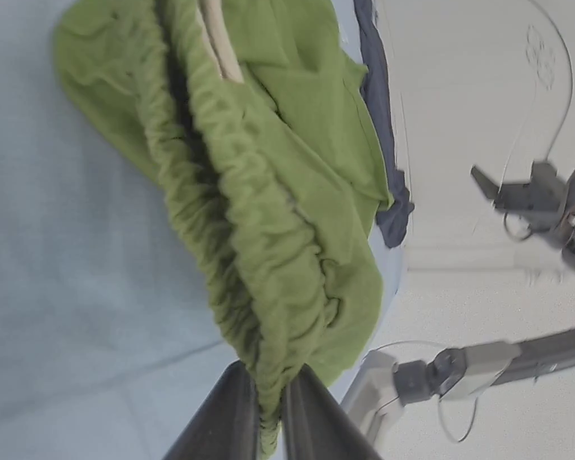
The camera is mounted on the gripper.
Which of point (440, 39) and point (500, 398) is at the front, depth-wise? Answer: Going with point (500, 398).
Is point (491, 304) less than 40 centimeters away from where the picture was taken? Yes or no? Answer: no
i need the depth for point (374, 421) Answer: Roughly 46.2 centimeters from the viewpoint.
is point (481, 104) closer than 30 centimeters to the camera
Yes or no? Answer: no
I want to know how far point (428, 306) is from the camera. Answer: The camera is 89.0 centimeters from point (428, 306).
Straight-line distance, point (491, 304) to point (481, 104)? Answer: Somewhere around 63.6 centimeters.
